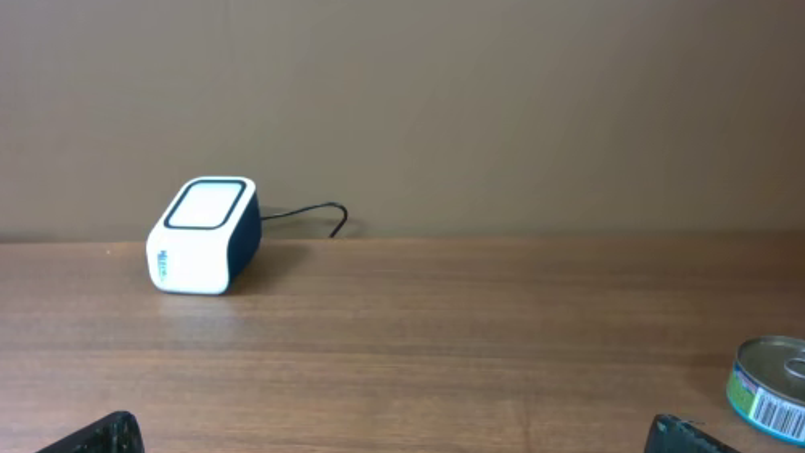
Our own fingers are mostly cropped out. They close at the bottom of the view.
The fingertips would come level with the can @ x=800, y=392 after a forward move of nineteen centimetres.
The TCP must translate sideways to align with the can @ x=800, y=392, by twenty-six centimetres to the right.
